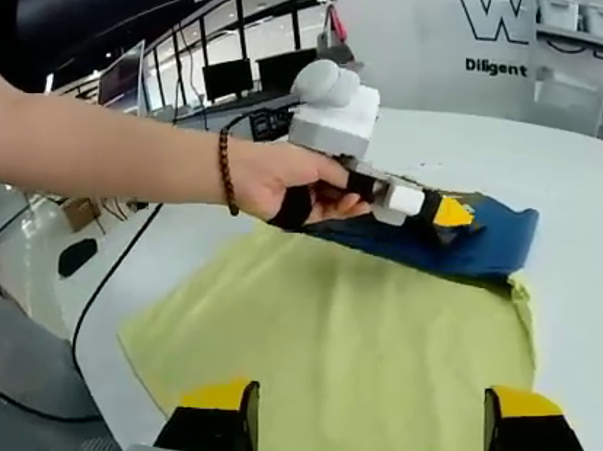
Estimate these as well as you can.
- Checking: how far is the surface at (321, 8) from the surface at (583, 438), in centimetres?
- Best guess: 407.4 cm.
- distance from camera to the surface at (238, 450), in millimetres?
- Close to 68 mm.
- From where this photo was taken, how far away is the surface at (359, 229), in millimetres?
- Close to 349 mm.
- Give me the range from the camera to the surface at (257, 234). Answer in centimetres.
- The depth is 39.0 cm.
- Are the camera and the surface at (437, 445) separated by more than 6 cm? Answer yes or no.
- yes
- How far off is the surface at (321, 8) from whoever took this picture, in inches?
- Somewhere near 120.6 in.
